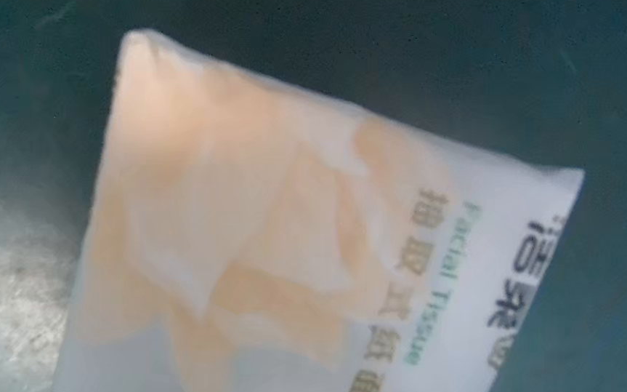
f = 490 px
[request] What's the additional depth of the surface at column 488, row 108 compared with the surface at column 97, row 3, in centimetres? Answer in a sentence.
[reply] The surface at column 488, row 108 sits deeper in the scene than the surface at column 97, row 3, by 4 cm.
[request] What's the additional depth of the surface at column 401, row 67 compared with the surface at column 440, row 217, in centimetres? Answer in a sentence.
[reply] The surface at column 401, row 67 sits deeper in the scene than the surface at column 440, row 217, by 5 cm.
[request] Now find how far the surface at column 488, row 108 is from the surface at column 97, row 3. I need it in centimetres. Answer in a sentence.
[reply] The actual distance between the surface at column 97, row 3 and the surface at column 488, row 108 is close to 11 cm.
[request] How far is the surface at column 443, row 33 from where the picture was taken, in centimetres? Answer in a sentence.
[reply] The camera sees the surface at column 443, row 33 at a depth of 15 cm.
[request] In three-dimensional space, how far apart are the surface at column 443, row 33 and the surface at column 440, row 217, in centimetres? Answer in a sentence.
[reply] Between the surface at column 443, row 33 and the surface at column 440, row 217, the distance is 7 cm.
